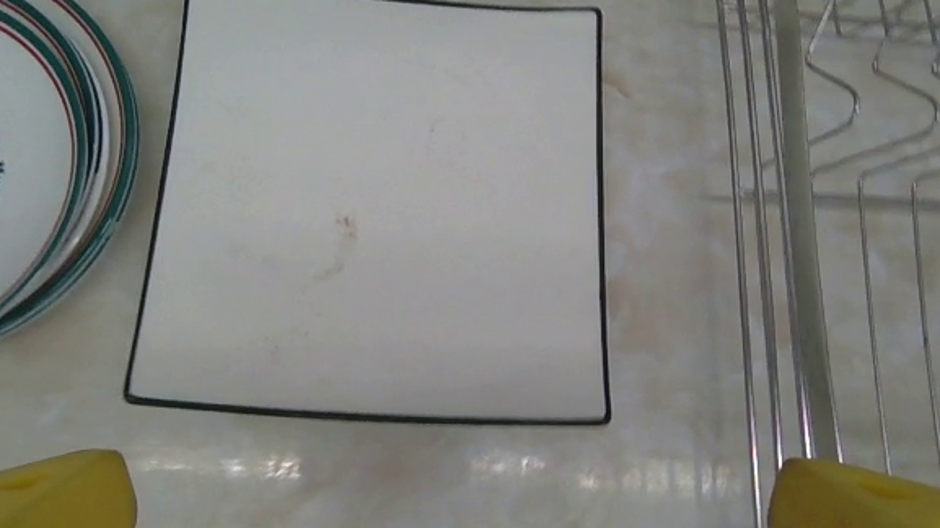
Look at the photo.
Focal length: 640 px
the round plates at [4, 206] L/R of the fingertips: Left
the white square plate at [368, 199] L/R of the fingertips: Left
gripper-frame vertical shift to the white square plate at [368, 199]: 2 inches down
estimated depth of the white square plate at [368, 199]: 13 inches
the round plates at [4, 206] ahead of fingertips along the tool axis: 8 inches
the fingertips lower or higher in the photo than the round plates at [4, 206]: Lower
